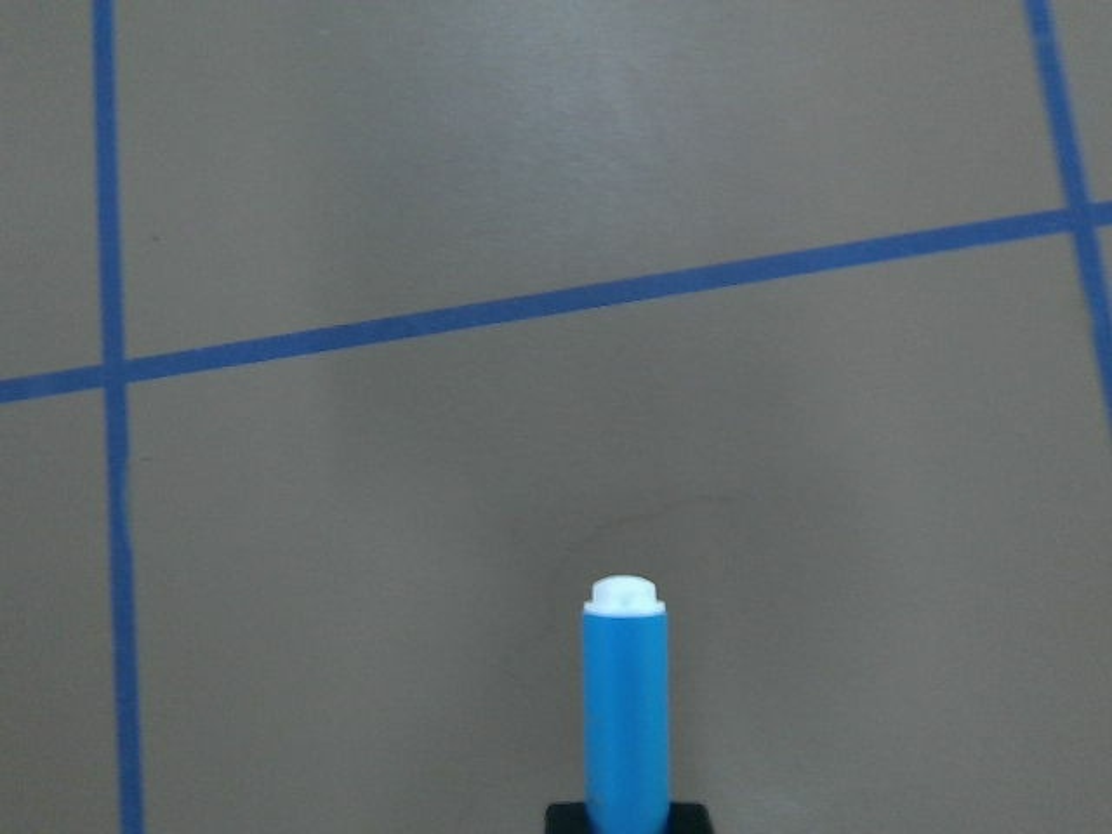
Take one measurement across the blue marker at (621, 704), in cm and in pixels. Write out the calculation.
Actual size: about 1.6 cm
Edges: (584, 705), (666, 704)
Apparent size = sqrt((666 - 584)^2 + (705 - 704)^2) = 82 px
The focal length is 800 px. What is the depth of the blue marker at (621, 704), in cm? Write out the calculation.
Depth = focal length * actual size / apparent size = 800 * 1.6 / 82 = 15.6 cm
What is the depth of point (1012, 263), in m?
0.331
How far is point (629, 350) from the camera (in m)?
0.335
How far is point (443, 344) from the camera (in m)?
0.339
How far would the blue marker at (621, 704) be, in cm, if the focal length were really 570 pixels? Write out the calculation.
Depth = focal length * actual size / apparent size = 570 * 1.6 / 82 = 11.1 cm
